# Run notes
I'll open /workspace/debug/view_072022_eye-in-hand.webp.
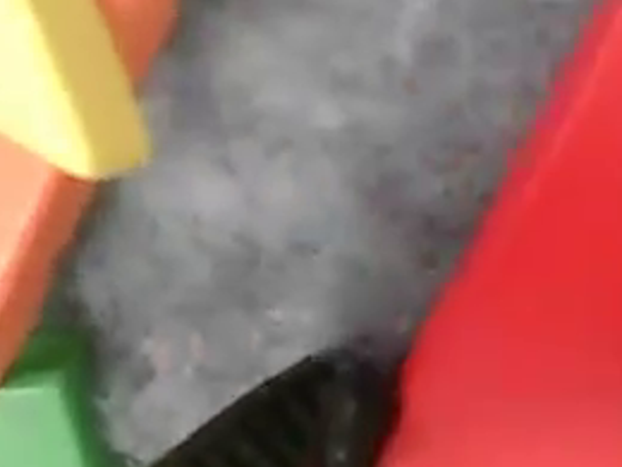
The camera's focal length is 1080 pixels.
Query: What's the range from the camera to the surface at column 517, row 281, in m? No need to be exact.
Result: 0.10
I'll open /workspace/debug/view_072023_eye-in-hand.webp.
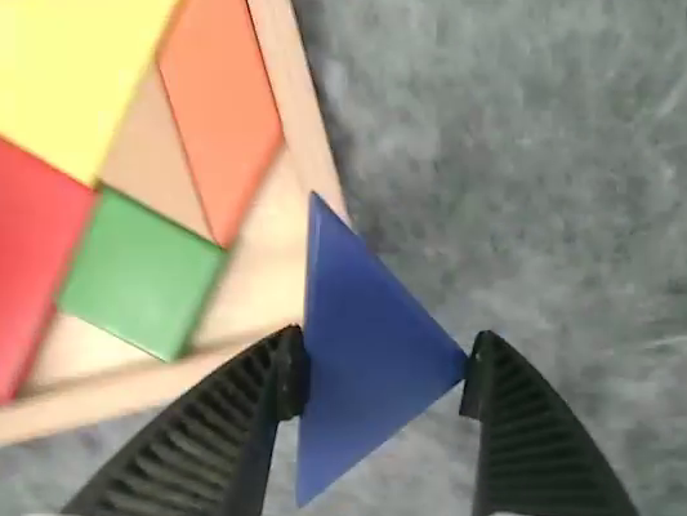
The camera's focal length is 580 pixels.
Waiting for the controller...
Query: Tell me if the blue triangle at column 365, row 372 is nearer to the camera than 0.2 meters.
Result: Yes.
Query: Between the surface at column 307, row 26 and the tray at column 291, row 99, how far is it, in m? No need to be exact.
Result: 0.02
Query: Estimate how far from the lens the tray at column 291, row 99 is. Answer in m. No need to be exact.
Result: 0.15
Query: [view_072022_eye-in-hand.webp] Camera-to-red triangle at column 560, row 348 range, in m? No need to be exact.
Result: 0.11
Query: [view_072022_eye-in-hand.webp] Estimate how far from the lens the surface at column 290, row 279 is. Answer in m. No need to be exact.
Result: 0.12
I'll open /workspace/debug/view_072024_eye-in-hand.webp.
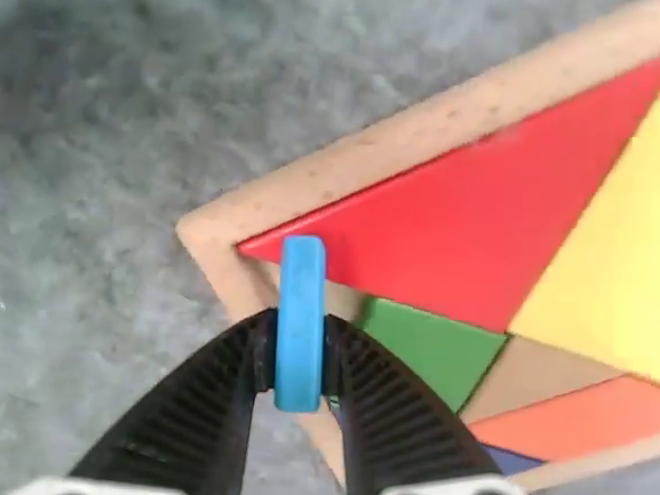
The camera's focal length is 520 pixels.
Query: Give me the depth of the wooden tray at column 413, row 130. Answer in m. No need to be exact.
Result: 0.11
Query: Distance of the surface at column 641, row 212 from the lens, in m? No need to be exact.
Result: 0.12
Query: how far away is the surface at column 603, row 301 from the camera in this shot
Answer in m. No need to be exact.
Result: 0.13
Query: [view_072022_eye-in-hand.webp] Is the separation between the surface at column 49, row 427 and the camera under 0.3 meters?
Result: Yes.
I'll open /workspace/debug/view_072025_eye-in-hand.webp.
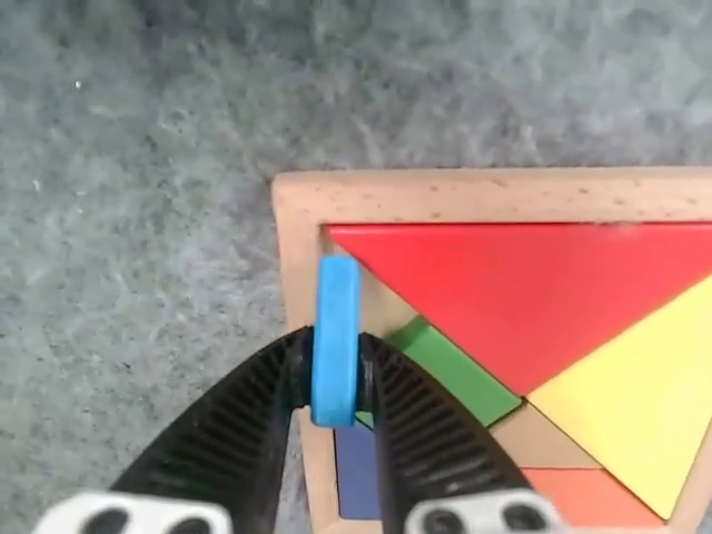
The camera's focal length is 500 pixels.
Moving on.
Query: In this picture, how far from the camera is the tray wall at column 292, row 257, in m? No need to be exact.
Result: 0.13
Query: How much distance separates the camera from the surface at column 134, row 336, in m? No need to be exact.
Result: 0.14
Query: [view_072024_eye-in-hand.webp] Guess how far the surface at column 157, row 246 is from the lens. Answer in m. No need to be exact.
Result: 0.13
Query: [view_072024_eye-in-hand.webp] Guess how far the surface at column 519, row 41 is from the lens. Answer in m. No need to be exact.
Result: 0.11
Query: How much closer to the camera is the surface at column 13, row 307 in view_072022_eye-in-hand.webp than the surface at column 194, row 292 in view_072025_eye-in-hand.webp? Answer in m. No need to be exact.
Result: 0.03
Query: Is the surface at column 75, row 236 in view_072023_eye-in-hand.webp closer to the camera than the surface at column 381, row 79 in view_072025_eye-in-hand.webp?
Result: No.
